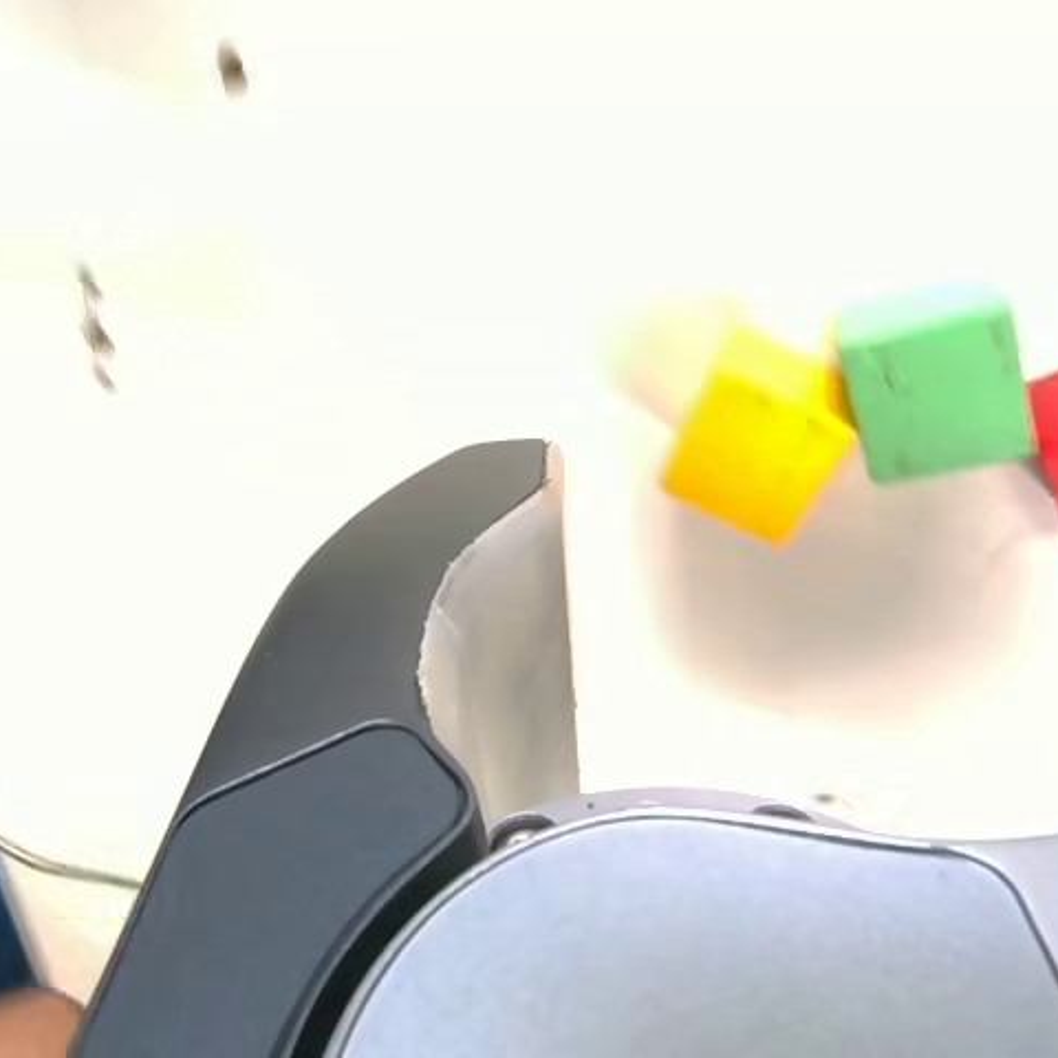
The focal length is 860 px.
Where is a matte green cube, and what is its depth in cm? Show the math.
Location: (929, 358)
Endpoints: (917, 292), (951, 470)
Span in the image = √((951 - 917)² + (470 - 292)²) = 181 px
True span ≈ 4.7 cm
Distance from the camera = focal length × true span / span in the image = 860 × 4.7 / 181 = 22.3 cm
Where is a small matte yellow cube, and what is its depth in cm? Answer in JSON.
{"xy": [768, 430], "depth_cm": 22.9}
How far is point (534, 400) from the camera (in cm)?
28.7
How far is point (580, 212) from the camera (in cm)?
25.2
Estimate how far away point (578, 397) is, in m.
0.28
